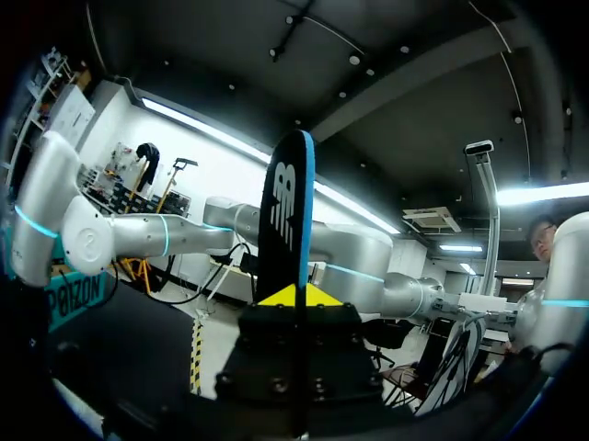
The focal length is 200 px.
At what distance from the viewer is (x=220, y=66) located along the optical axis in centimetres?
207.0

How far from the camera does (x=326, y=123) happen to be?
2276 millimetres

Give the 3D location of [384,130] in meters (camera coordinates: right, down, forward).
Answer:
(1.251, -1.262, 2.437)

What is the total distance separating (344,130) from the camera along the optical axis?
282.5 cm

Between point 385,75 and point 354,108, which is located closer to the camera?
point 385,75

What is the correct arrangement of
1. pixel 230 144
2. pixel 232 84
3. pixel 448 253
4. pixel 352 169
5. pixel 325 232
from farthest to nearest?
pixel 448 253 → pixel 352 169 → pixel 230 144 → pixel 232 84 → pixel 325 232

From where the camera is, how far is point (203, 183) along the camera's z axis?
275.2 cm

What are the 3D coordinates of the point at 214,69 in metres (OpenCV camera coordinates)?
(-1.284, -2.259, 2.129)

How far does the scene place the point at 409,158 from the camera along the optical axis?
2.716 meters

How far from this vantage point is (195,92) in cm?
242.4

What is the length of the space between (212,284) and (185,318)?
7.908ft

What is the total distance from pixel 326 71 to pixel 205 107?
1961mm

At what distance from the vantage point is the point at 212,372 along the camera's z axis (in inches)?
43.16

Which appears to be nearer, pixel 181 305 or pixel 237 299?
pixel 181 305

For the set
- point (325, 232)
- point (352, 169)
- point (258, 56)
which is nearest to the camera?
point (325, 232)

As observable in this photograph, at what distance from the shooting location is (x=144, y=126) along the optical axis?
2.314m

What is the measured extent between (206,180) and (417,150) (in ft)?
10.876

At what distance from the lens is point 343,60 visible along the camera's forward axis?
1549 mm

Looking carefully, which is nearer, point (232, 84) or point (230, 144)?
point (232, 84)

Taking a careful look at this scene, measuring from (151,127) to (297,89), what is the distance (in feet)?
8.390

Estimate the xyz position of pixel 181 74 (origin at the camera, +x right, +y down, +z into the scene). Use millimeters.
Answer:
(-2005, -2432, 2194)

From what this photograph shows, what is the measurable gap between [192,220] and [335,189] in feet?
7.997

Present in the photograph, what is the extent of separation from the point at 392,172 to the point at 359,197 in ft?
2.743
